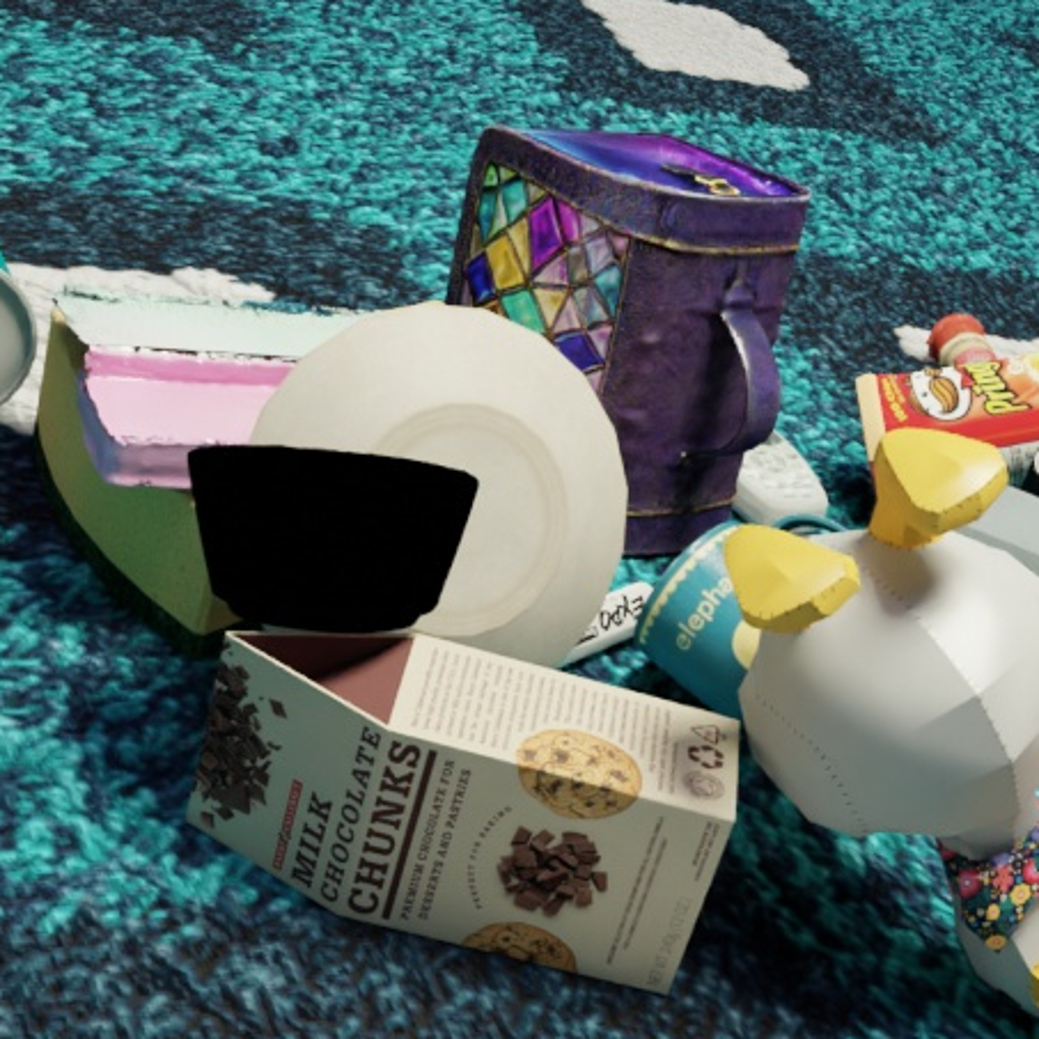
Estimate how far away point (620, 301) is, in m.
1.10
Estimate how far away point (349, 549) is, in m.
0.82
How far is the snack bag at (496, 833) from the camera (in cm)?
85.2
